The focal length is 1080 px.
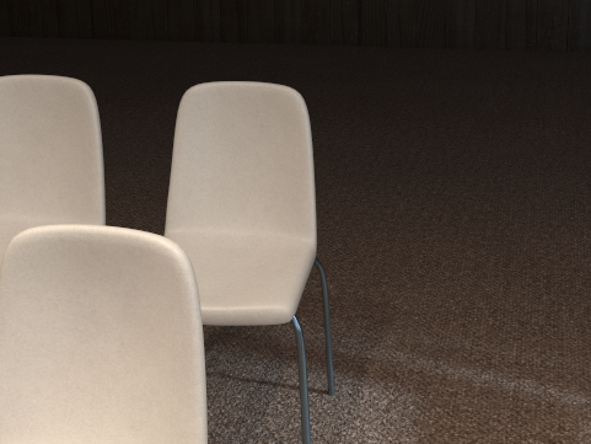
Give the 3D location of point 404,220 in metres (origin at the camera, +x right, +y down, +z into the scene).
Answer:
(0.45, -0.01, 4.52)

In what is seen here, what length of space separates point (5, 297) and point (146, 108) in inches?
175

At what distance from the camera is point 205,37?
8239 mm

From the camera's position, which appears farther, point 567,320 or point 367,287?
point 367,287

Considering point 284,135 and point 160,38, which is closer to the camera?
point 284,135

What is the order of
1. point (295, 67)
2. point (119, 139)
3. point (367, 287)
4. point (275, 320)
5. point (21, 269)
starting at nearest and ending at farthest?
point (21, 269) → point (275, 320) → point (367, 287) → point (119, 139) → point (295, 67)

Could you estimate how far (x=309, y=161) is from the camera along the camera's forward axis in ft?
9.72

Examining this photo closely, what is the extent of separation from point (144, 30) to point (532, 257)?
4946 mm

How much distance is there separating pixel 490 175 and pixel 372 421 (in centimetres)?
228

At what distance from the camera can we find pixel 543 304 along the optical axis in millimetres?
3753

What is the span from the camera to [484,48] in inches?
309

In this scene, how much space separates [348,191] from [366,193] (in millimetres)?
88

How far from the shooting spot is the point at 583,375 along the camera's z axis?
3.29 meters

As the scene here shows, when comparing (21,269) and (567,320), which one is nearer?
(21,269)

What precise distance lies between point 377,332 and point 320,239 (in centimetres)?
84

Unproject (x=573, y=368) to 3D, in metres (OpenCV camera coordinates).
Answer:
(0.82, 0.43, 3.33)

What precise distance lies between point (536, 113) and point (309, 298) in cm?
280

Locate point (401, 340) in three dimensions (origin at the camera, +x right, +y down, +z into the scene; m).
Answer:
(0.33, 0.37, 3.50)

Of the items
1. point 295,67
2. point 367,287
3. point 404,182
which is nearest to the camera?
point 367,287

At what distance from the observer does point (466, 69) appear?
7.22 meters

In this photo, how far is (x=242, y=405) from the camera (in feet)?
10.3

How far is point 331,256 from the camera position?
13.6 feet

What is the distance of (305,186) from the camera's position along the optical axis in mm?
2975
